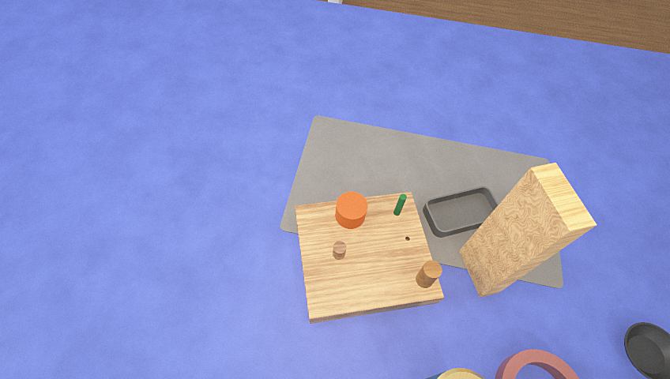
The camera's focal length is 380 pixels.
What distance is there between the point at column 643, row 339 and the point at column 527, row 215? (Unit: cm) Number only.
31

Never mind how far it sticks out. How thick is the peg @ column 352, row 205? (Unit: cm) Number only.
5

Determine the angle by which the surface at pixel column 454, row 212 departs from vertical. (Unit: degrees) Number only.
90

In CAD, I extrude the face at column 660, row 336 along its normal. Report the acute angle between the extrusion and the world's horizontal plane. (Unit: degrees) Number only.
37

